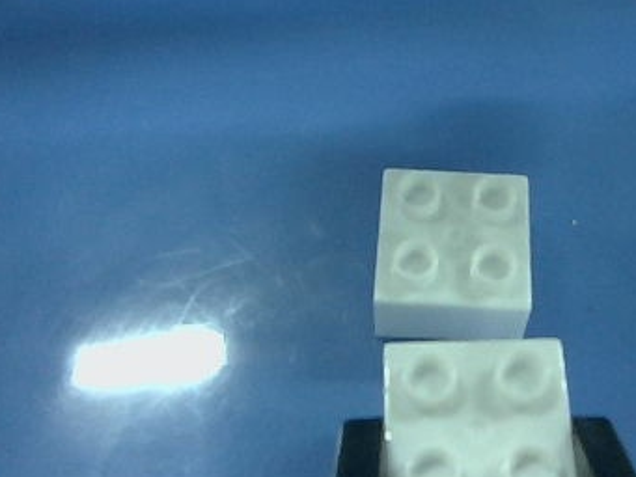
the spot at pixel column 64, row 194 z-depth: 22.0 centimeters.
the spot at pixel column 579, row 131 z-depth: 21.7 centimeters.
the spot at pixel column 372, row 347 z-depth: 19.5 centimeters.
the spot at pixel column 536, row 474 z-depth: 14.1 centimeters.
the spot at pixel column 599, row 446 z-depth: 14.4 centimeters.
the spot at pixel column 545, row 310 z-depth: 19.6 centimeters.
